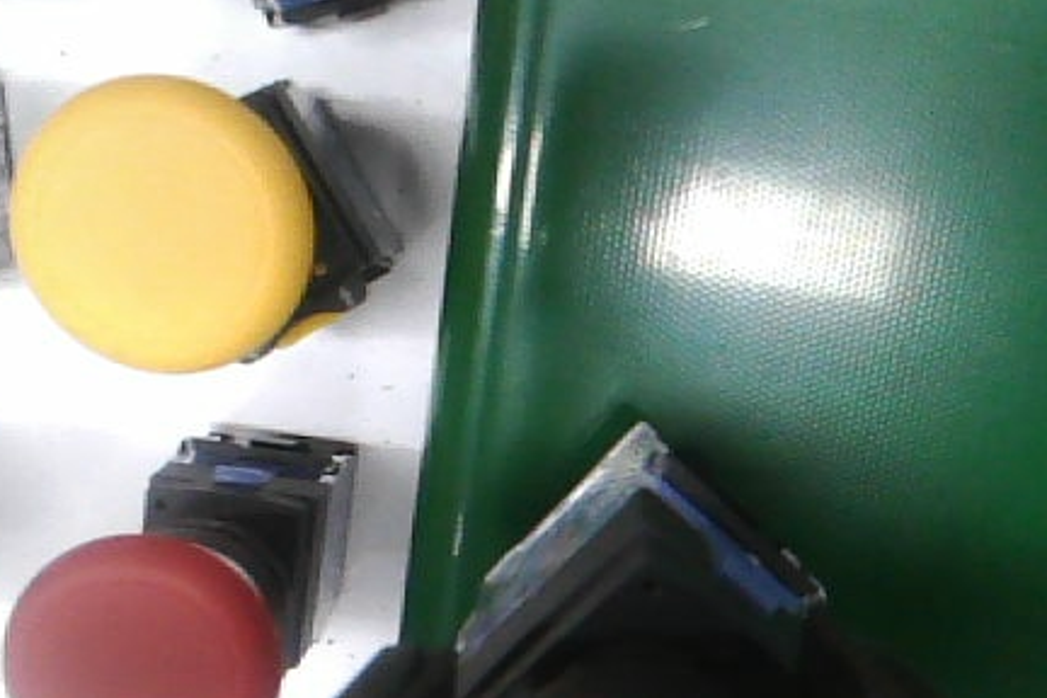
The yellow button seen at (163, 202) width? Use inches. Around 1.5in across.
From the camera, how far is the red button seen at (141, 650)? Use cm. 16.5cm or so.
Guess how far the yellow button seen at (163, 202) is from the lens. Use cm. Roughly 15.3cm from the viewpoint.
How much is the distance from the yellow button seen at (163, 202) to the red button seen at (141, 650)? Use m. Approximately 0.061m.
